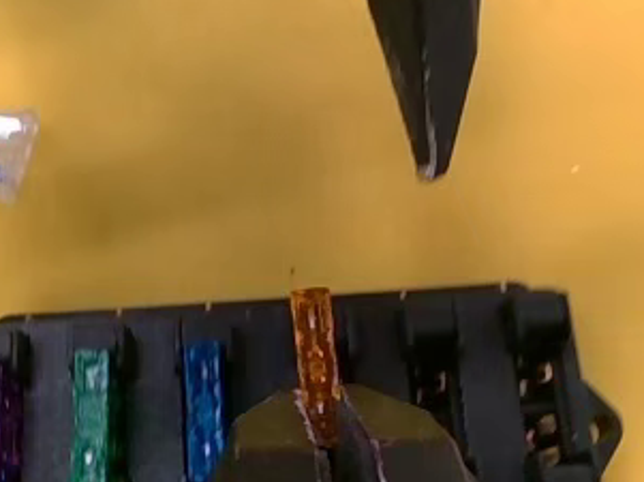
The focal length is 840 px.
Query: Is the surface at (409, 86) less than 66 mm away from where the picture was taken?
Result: nope
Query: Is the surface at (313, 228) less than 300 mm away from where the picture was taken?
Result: yep
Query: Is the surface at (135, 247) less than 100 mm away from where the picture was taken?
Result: nope
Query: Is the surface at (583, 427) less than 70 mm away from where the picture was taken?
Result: nope
